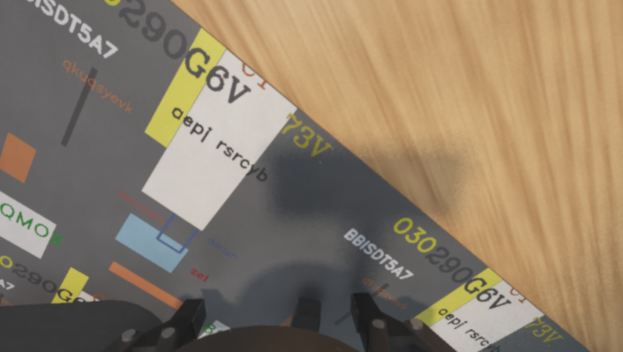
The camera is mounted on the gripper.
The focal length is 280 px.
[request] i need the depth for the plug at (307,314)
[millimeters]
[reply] 129
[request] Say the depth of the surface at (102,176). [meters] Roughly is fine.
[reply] 0.12
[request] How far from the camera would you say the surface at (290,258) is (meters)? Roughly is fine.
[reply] 0.13
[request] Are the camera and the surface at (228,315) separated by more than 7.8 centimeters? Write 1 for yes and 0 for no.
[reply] 1
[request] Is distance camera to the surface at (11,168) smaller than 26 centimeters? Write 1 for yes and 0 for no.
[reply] 1
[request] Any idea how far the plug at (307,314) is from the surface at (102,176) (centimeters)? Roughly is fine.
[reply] 11
